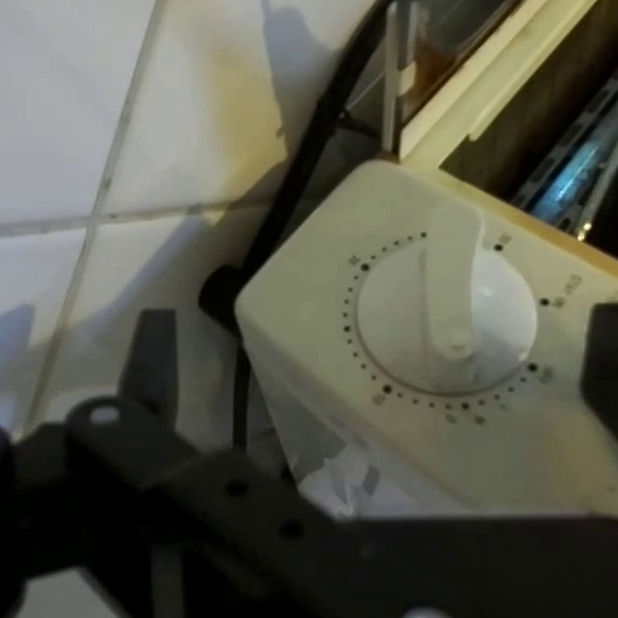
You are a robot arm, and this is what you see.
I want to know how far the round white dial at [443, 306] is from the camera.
I'd say 17.6 centimetres.
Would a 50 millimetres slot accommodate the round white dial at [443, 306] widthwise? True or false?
True.
